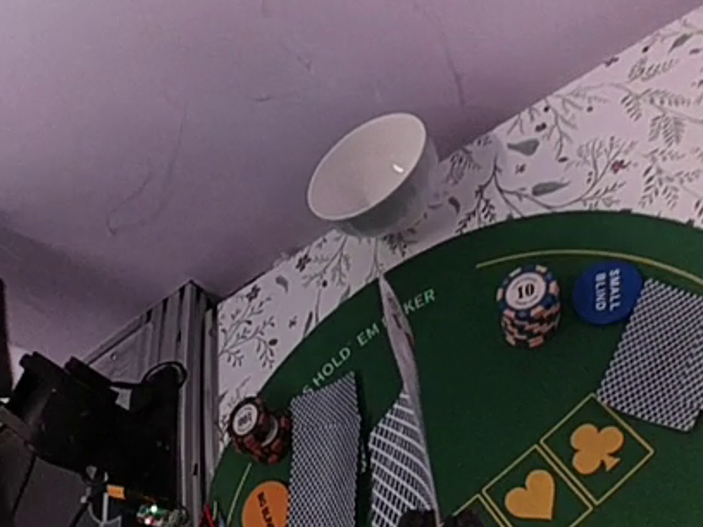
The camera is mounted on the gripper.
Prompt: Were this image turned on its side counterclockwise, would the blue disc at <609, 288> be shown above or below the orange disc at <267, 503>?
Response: Above

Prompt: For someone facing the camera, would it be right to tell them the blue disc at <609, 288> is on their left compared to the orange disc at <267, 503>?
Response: Yes

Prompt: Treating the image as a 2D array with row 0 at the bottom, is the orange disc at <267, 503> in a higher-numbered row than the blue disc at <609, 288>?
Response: No

